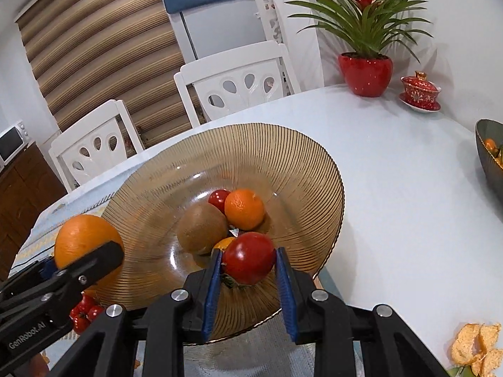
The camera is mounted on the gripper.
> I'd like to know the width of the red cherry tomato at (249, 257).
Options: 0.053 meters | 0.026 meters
0.026 meters
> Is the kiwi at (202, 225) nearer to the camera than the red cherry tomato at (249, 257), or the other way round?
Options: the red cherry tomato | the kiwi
the red cherry tomato
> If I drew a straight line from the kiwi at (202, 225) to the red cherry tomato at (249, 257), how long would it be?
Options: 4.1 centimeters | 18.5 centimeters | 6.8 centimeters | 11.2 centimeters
11.2 centimeters
